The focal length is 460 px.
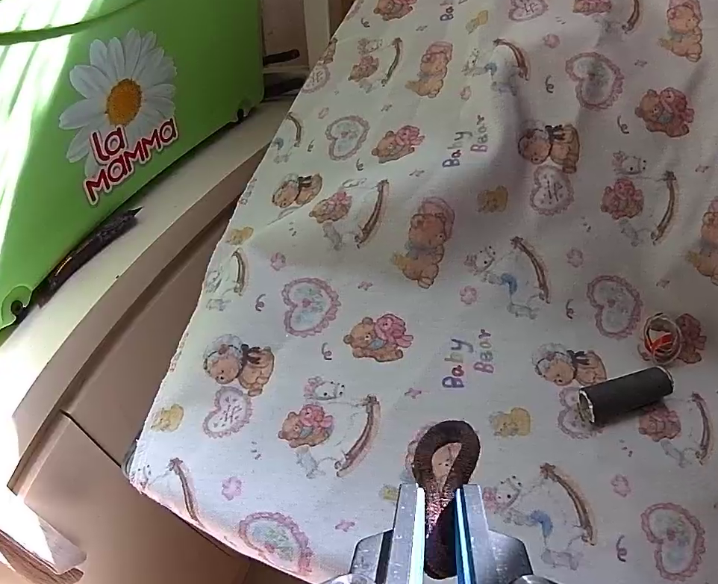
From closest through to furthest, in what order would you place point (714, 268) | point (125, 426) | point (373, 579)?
1. point (373, 579)
2. point (714, 268)
3. point (125, 426)

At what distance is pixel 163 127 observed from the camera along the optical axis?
34.1 centimetres

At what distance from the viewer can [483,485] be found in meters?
0.168

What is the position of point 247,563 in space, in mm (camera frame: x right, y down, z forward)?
(-155, 333, 499)

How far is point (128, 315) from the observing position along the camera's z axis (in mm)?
297

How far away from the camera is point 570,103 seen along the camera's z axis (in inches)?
8.73

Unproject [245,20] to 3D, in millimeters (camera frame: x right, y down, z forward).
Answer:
(-119, -269, 385)

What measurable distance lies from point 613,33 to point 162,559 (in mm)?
526

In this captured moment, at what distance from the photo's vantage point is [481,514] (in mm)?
94

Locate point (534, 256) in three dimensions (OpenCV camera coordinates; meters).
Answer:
(0.095, -0.022, 0.240)

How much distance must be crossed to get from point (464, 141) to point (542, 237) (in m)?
0.070

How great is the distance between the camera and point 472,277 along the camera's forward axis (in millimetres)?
245

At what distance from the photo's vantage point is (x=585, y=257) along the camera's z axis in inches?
9.06

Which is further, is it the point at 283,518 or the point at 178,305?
the point at 178,305

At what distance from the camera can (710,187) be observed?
7.42 inches

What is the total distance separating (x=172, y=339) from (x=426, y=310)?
20.4 centimetres

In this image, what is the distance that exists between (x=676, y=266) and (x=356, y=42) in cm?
26.9

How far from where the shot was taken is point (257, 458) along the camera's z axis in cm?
18.9

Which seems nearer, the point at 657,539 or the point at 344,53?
the point at 657,539

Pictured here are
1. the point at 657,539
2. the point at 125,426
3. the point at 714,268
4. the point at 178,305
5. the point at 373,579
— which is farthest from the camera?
the point at 178,305

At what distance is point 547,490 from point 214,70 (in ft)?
1.360

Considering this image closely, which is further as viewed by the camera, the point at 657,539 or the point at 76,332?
the point at 76,332

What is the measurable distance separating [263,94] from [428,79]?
0.249m
